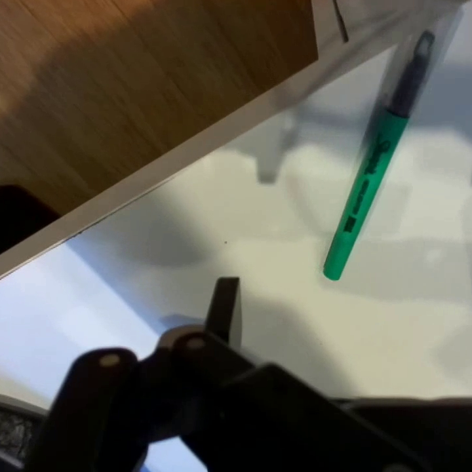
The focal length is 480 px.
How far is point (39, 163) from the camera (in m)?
1.07
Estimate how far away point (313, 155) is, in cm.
20.6
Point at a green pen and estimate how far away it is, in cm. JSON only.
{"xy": [391, 125], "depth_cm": 18.8}
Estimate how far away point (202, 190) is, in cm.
21.8
